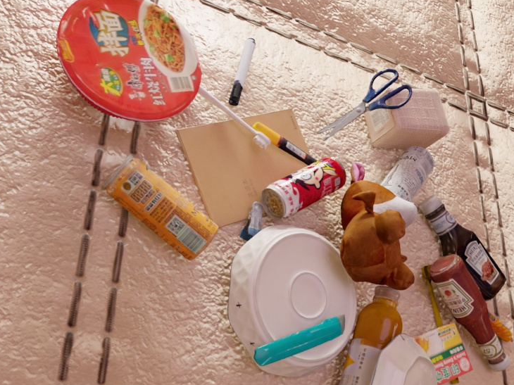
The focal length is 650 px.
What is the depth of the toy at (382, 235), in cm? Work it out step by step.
Edge pixels: (378, 183), (378, 284)
Physical size ≈ 14.7 cm
Size in pixels = 284 − 183 = 101 px
Depth = focal length × physical size ÷ size in pixels = 650 × 14.7 ÷ 101 = 94.6 cm
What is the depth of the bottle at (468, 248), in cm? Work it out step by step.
Edge pixels: (420, 204), (501, 288)
Physical size ≈ 19.9 cm
Size in pixels = √((501 − 420)² + (288 − 204)²) = 117 px
Depth = focal length × physical size ÷ size in pixels = 650 × 19.9 ÷ 117 = 110.6 cm
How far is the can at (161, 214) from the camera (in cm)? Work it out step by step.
Edge pixels: (115, 170), (206, 247)
Physical size ≈ 15.0 cm
Size in pixels = √((206 − 115)² + (247 − 170)²) = 119 px
Depth = focal length × physical size ÷ size in pixels = 650 × 15.0 ÷ 119 = 81.9 cm
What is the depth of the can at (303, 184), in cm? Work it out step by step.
Edge pixels: (264, 207), (343, 168)
Physical size ≈ 13.0 cm
Size in pixels = √((343 − 264)² + (207 − 168)²) = 88 px
Depth = focal length × physical size ÷ size in pixels = 650 × 13.0 ÷ 88 = 96.0 cm
